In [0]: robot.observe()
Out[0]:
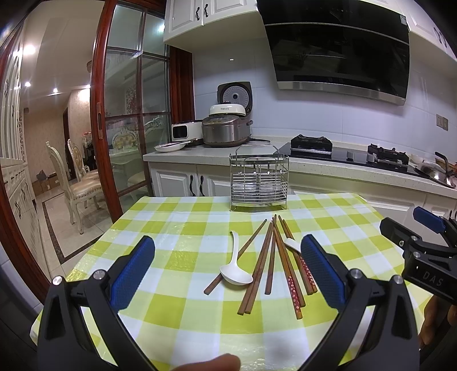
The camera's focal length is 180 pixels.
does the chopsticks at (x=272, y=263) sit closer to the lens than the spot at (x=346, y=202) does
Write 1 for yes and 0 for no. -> 1
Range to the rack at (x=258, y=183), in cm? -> 45.4 cm
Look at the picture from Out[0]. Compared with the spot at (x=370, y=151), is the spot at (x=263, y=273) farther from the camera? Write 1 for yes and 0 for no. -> 0
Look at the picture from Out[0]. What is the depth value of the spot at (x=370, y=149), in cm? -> 71.4 cm
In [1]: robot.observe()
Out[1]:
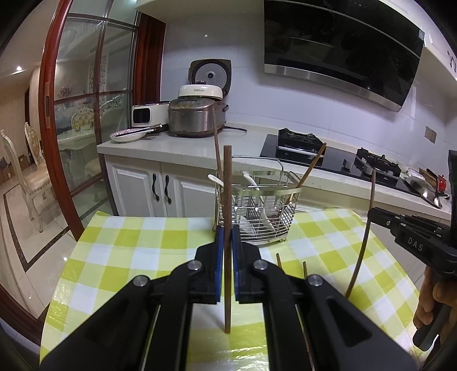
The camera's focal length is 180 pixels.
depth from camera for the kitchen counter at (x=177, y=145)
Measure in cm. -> 66.3 cm
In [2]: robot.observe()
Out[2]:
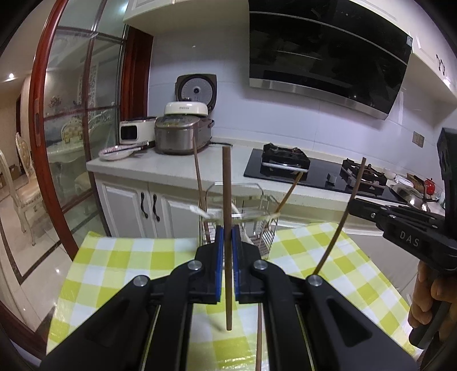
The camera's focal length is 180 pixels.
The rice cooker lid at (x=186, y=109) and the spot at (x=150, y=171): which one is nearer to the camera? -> the spot at (x=150, y=171)
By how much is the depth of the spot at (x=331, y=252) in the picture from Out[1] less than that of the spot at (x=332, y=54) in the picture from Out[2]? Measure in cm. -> 21.6 cm
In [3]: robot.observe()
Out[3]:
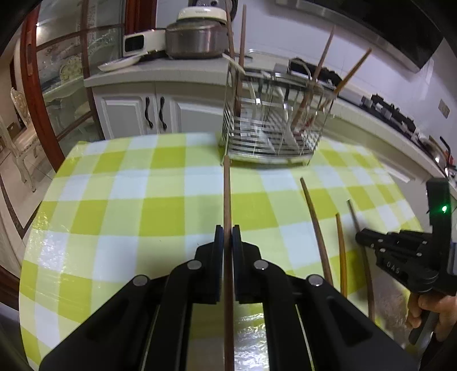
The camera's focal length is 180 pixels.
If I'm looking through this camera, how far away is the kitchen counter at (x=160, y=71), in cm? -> 41.8 cm
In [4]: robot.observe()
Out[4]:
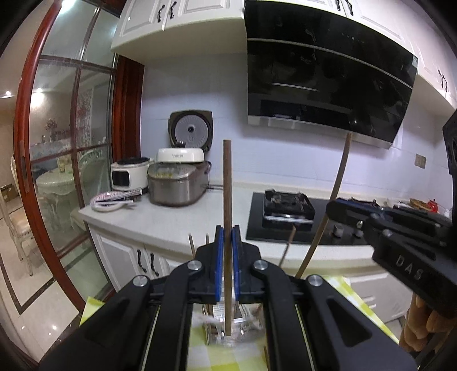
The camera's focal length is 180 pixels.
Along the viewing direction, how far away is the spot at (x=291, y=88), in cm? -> 66.1 cm
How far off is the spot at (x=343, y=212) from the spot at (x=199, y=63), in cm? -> 110.4 cm
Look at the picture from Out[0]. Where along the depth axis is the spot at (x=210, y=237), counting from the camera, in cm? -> 38.1 cm
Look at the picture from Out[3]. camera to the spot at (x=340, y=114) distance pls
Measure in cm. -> 37.4 cm
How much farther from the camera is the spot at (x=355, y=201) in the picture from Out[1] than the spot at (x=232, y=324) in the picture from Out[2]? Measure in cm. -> 25.0 cm
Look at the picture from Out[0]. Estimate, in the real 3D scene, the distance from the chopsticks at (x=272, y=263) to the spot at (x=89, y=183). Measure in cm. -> 235.8 cm
